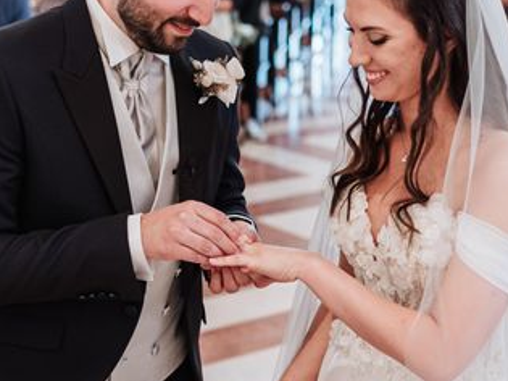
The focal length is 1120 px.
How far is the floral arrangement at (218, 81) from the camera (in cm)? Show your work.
Endpoints: (193, 76), (244, 76)
Real size: about 8.9 cm
Apparent size = 244 - 193 = 51 px
Depth = focal length * real size / apparent size = 1120 * 8.9 / 51 = 195.5 cm
